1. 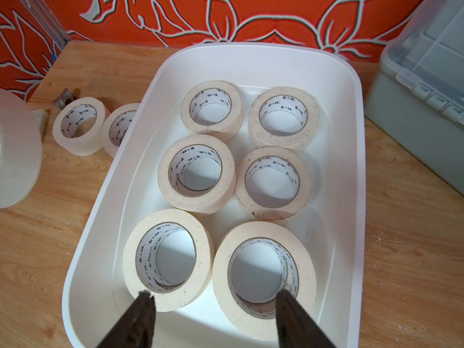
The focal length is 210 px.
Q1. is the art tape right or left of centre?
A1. Left

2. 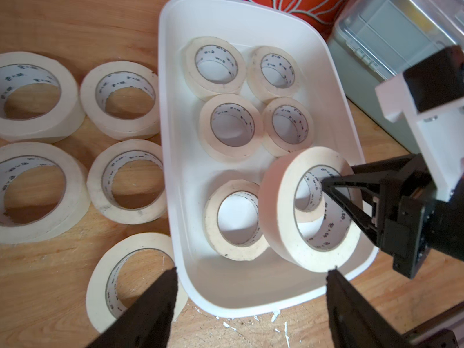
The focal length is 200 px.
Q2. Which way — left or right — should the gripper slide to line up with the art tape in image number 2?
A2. Left

